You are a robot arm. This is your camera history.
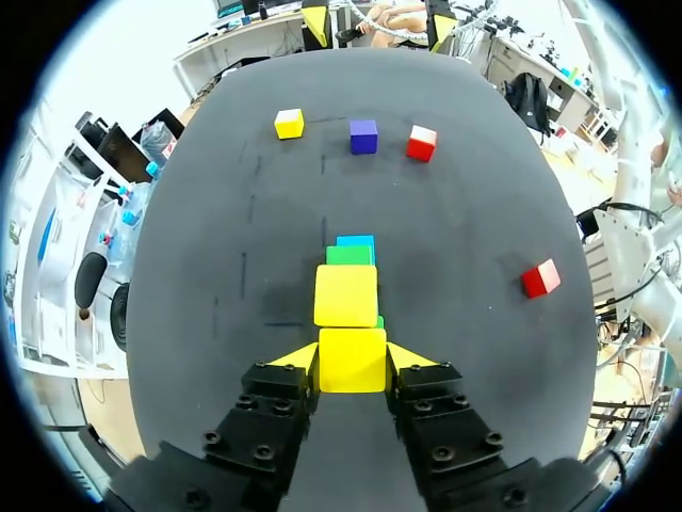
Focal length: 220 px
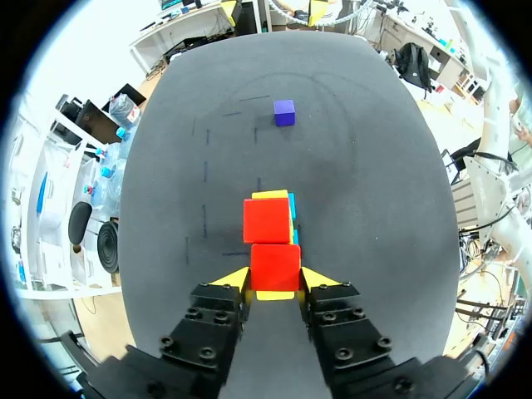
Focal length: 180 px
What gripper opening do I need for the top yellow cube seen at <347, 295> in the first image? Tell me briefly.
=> That'd be about 3 centimetres.
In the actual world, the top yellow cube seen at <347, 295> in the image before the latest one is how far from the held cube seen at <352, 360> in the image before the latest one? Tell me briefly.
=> It comes to 3 centimetres.
